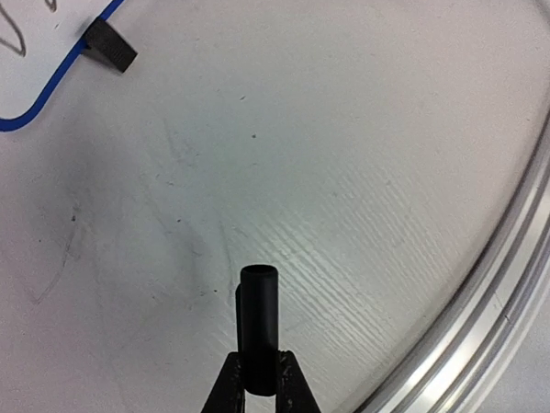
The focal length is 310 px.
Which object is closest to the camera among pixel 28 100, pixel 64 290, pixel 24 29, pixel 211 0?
pixel 24 29

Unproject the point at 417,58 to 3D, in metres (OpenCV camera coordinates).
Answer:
(0.102, -0.104, 0.189)

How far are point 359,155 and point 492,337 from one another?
0.17 m

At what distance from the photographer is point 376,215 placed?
173 millimetres

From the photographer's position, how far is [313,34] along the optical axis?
171 millimetres

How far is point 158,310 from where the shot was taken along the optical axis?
0.14 metres

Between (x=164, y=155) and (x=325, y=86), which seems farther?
(x=325, y=86)

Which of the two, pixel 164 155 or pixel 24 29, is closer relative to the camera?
pixel 24 29

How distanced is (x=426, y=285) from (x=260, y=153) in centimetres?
13.1

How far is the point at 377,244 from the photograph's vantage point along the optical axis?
172mm

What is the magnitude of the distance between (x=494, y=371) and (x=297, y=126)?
0.23 metres

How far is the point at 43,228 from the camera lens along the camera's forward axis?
13.0cm

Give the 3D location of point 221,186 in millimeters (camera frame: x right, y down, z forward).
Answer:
(-26, -10, 154)

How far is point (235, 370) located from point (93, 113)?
0.459ft

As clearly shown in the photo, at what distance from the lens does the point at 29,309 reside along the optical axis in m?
0.12

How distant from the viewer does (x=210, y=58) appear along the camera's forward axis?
6.13 inches

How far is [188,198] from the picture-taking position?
0.491 feet
